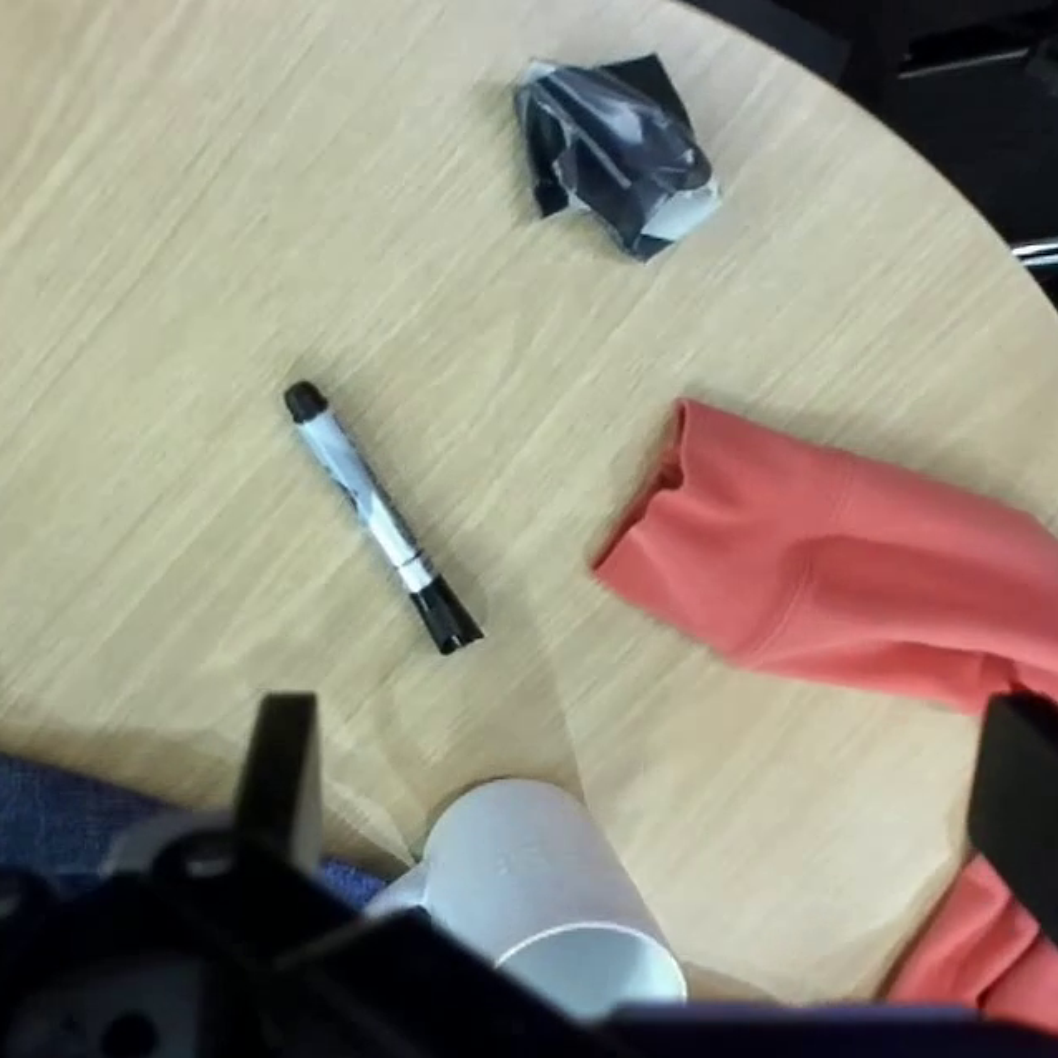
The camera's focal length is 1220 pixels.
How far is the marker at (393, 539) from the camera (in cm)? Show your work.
Real size ≈ 13.1 cm
Endpoints: (293, 385), (462, 645)
Size in pixels = sqrt((462 - 293)^2 + (645 - 385)^2) = 310 px
Depth = focal length * real size / size in pixels = 1220 * 13.1 / 310 = 51.6 cm
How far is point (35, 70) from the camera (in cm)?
43.2
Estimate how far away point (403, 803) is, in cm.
56.0
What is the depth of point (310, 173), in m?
0.460
